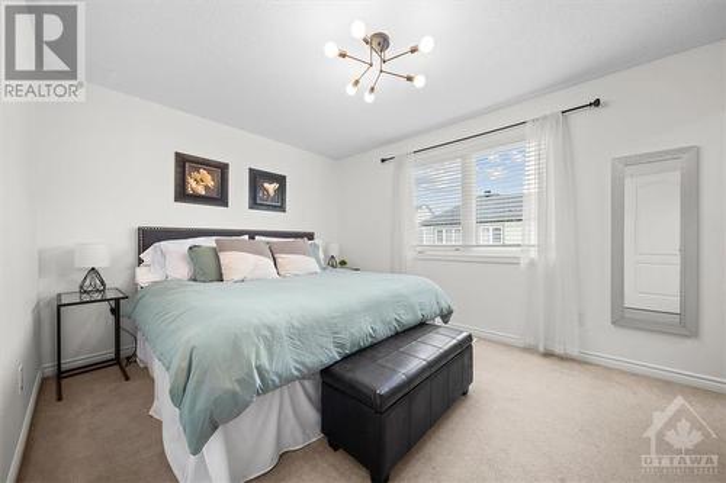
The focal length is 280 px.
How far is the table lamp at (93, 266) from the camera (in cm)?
210.9
